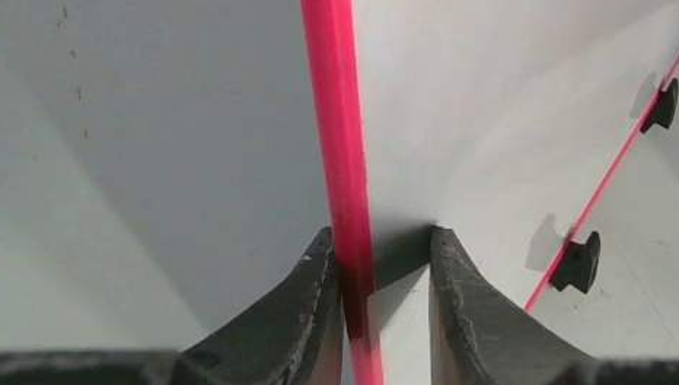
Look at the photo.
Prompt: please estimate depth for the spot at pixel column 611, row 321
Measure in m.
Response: 0.323

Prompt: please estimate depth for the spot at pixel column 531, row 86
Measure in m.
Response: 0.168

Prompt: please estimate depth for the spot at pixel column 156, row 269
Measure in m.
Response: 0.222

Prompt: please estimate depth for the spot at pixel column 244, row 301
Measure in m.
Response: 0.233

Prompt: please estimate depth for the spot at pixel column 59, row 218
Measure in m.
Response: 0.211

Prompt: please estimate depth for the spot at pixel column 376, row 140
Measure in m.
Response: 0.111

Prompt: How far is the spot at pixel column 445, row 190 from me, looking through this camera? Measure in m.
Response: 0.145

